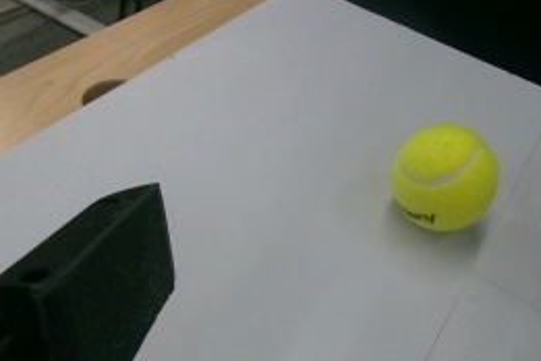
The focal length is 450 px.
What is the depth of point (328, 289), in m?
0.264
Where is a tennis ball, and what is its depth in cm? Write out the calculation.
Position in the image: (444, 169)
Endpoints: (392, 177), (498, 177)
Span in pixels = 498 - 392 = 106 px
True span ~ 6.3 cm
Distance = focal length * true span / span in pixels = 450 * 6.3 / 106 = 26.7 cm
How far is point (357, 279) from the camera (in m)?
0.272
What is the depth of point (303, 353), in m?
0.237
